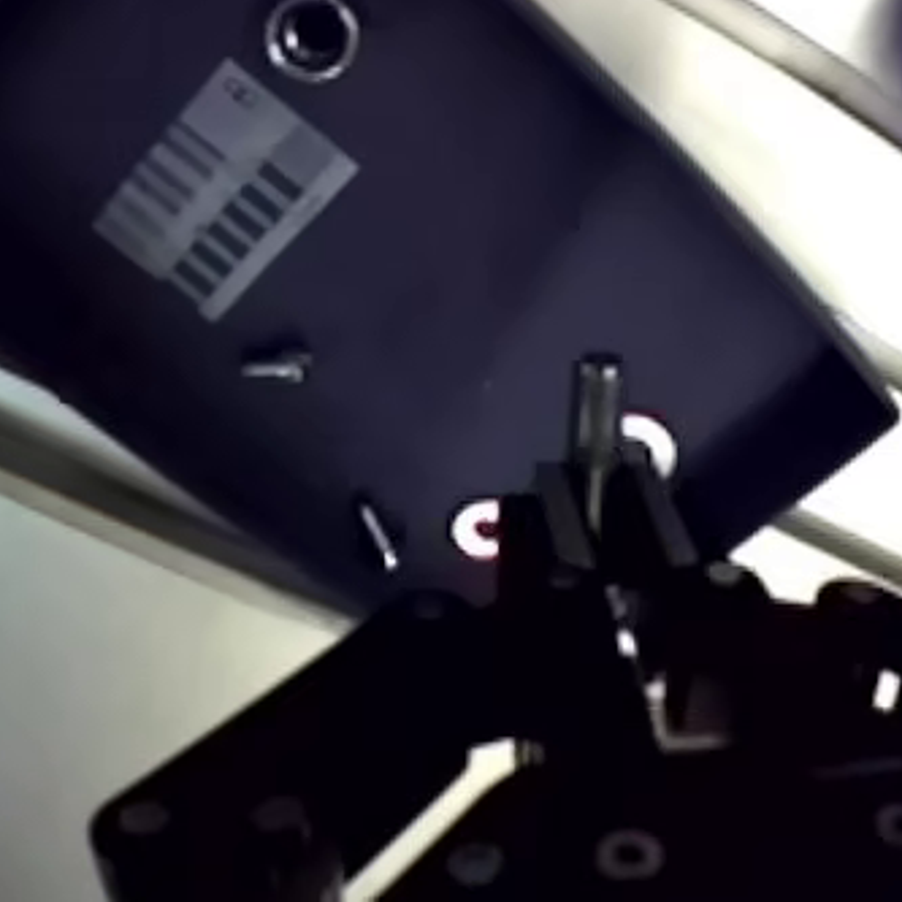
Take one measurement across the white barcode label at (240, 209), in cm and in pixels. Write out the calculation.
Physical size ~ 3.6 cm
Edges: (159, 141), (286, 247)
Size in pixels = sqrt((286 - 159)**2 + (247 - 141)**2) = 165 px
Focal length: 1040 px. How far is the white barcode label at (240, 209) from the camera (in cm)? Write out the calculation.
Depth = focal length * physical size / size in pixels = 1040 * 3.6 / 165 = 22.7 cm
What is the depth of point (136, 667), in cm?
28.5
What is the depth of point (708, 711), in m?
0.127
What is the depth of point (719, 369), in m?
0.233
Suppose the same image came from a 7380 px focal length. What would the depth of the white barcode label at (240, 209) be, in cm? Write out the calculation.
Depth = focal length * physical size / size in pixels = 7380 * 3.6 / 165 = 161.0 cm
